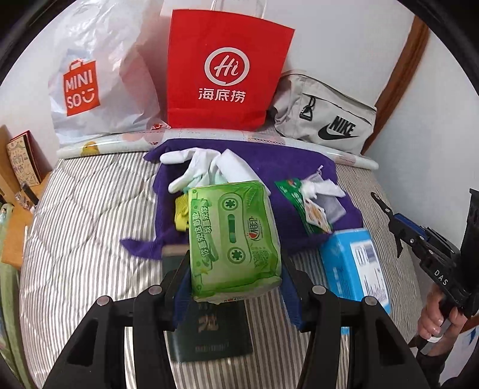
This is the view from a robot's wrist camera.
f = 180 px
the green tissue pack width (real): 5.2 centimetres.
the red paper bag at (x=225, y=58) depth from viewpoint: 25.7 centimetres.
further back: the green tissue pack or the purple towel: The purple towel.
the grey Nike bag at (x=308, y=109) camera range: 36.8 centimetres.
